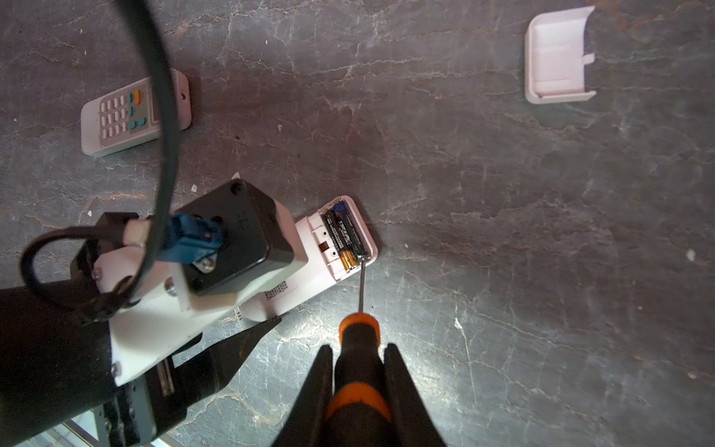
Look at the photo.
Operator: Is the surface at (146, 127) farther from the camera than the tabletop @ (502, 232)?
Robot: yep
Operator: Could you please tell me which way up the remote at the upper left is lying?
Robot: It is lying face up, with its buttons showing.
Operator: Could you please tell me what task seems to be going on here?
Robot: Prying batteries from a remote control
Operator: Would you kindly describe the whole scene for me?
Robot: Two robot grippers are working over a dark grey, marble-patterned surface, one of them holding a tool with a black and orange handle and a thin metal shaft. The tool's tip is at the end of a white remote that lies with its back facing up and batteries showing. Another pale remote with buttons lies at the upper left, and a loose white plastic cover sits at the upper right.
Operator: If you measured straight from the surface at (217, 352) to the tabletop @ (502, 232) with a ruler, what would you get?
Robot: 19.2 cm
